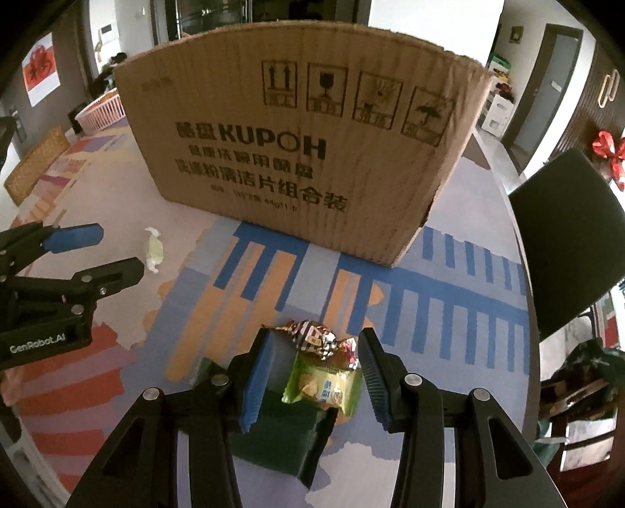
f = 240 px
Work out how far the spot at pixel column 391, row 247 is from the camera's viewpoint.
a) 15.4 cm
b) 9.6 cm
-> a) 15.4 cm
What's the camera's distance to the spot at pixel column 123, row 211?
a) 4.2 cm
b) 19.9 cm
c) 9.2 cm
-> b) 19.9 cm
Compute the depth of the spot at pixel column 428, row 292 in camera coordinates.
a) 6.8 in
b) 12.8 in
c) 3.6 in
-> a) 6.8 in
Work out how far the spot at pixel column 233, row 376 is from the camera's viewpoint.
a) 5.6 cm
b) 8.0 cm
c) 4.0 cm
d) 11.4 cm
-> b) 8.0 cm
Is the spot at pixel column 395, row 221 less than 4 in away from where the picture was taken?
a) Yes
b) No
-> b) No
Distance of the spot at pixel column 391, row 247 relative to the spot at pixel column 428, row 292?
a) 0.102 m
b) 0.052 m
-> b) 0.052 m
